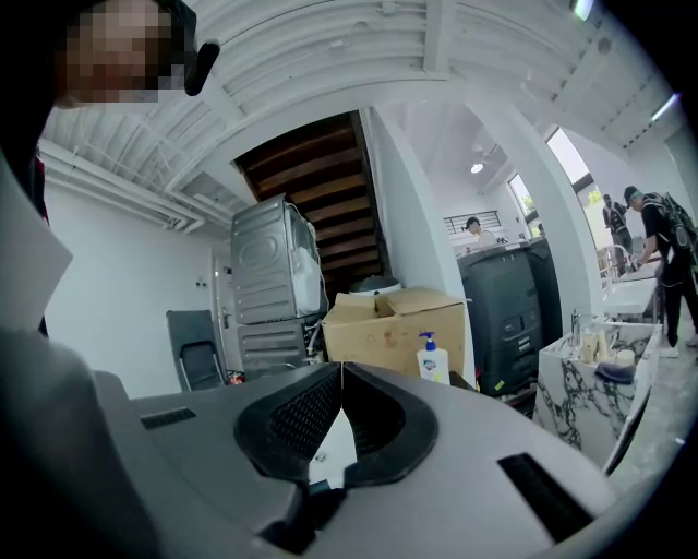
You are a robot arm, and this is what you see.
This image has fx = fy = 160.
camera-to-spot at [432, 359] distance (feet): 1.4
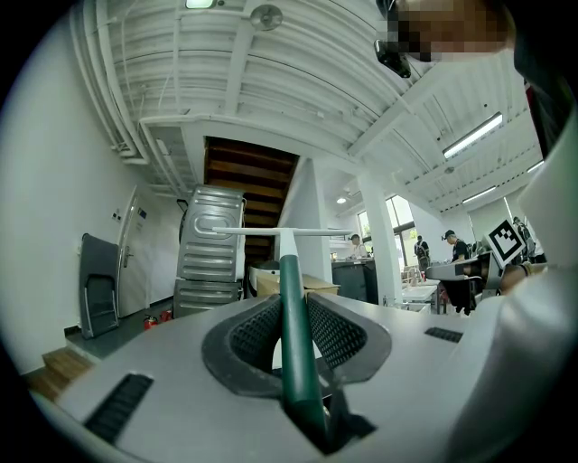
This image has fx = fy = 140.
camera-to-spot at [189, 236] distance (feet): 3.1
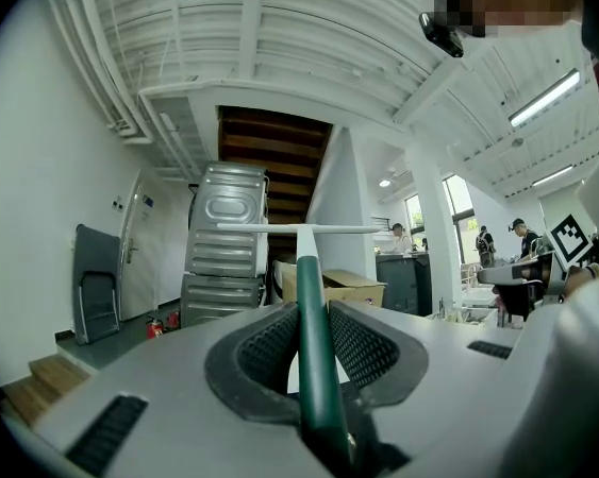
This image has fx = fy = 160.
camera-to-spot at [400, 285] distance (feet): 4.3
